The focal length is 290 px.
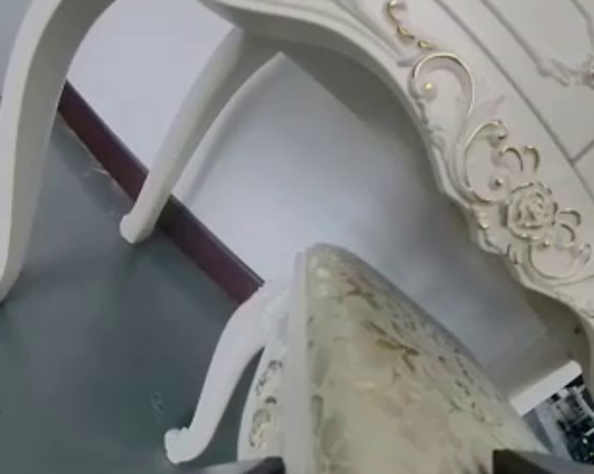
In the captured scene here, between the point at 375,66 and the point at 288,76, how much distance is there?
0.52 meters

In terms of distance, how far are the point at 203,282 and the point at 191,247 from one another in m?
0.10

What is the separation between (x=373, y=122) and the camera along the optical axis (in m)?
0.50

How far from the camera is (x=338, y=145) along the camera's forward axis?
625 millimetres

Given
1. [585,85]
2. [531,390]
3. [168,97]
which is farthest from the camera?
[168,97]

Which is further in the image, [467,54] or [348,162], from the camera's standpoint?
[348,162]

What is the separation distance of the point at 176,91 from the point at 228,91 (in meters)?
0.27

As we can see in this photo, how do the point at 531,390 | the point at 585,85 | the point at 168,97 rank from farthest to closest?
the point at 168,97 → the point at 531,390 → the point at 585,85

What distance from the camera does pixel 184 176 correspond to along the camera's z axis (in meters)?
0.79

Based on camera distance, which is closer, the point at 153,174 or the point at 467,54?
the point at 467,54

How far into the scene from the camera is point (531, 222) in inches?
6.25

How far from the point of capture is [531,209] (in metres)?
0.16

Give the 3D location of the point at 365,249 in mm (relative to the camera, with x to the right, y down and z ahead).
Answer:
(148, 25, 637)

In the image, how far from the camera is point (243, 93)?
688 millimetres

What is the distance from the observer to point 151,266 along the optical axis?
28.14 inches

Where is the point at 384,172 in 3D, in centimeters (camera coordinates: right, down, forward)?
(17.3, -13.9, 59.5)

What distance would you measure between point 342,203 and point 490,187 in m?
0.48

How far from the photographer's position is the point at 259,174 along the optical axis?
0.71 metres

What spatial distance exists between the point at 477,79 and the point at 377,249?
0.49 metres

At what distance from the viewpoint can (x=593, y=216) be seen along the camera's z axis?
148 mm

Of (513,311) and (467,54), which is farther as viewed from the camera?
(513,311)

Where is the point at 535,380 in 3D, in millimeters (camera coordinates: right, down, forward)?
(579, 341, 497)

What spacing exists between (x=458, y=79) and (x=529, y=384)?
29.34 inches
